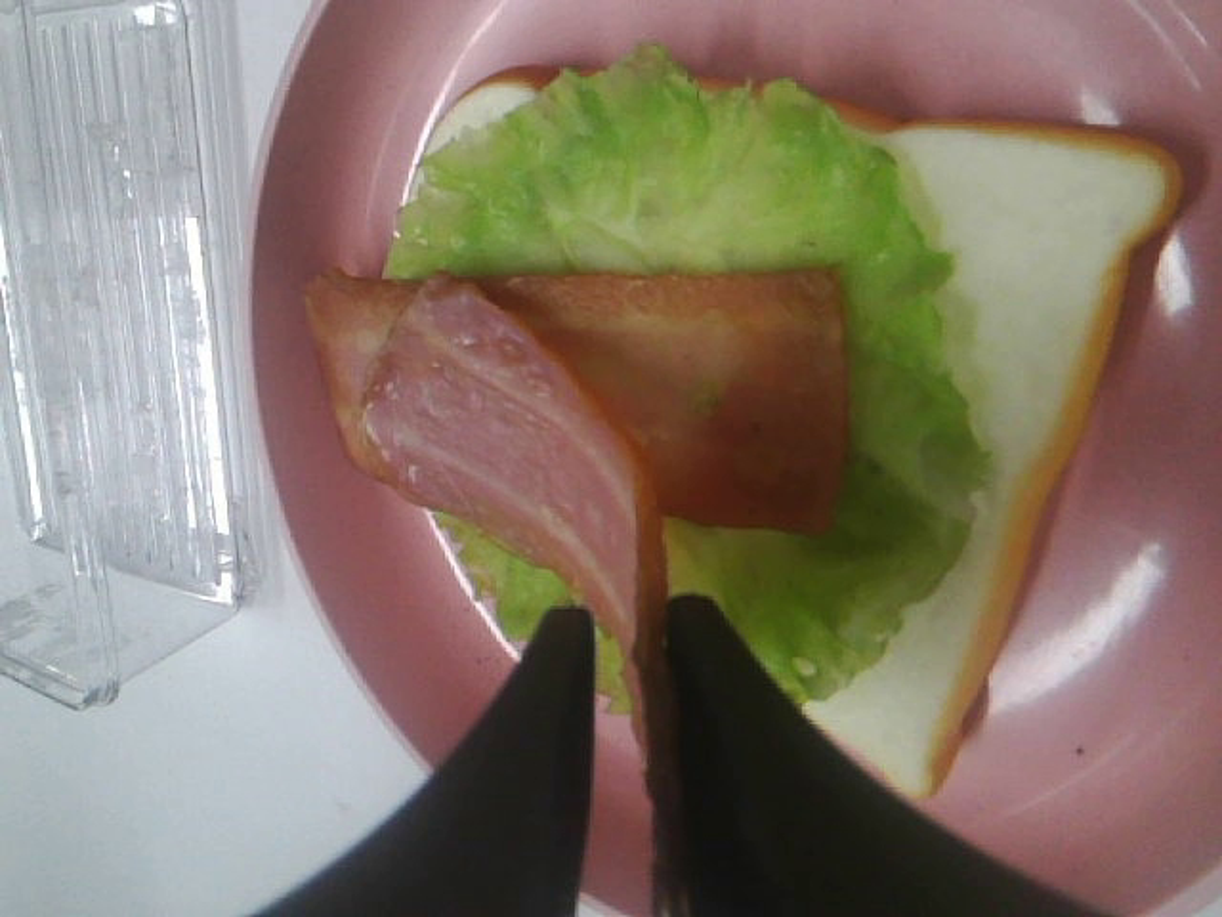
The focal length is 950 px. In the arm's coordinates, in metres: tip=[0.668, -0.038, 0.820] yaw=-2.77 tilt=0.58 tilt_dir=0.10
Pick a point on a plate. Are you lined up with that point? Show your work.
Plate: pixel (1089, 774)
Spot straight below the gripper: (749, 565)
Gap right in the picture ≈ 0.051 m
Gap up in the picture ≈ -0.032 m
Picture right, in the arm's axes = (cos(yaw), sin(yaw)) = (cos(-2.77), sin(-2.77)) = (-0.932, -0.363)
Picture up, in the arm's axes = (-sin(yaw), cos(yaw)) = (0.363, -0.932)
Move = gap right × picture right + gap up × picture up = 0.051 × (-0.932, -0.363) + (-0.032) × (0.363, -0.932) = (-0.059, 0.011) m
Goal = tip + move = (0.668, -0.038) + (-0.059, 0.011) = (0.609, -0.027) m
Distance to move = √((-0.059)² + 0.011²) = 0.060 m
Lined up (within 0.02 m)? 0.060 ≥ 0.02, so no
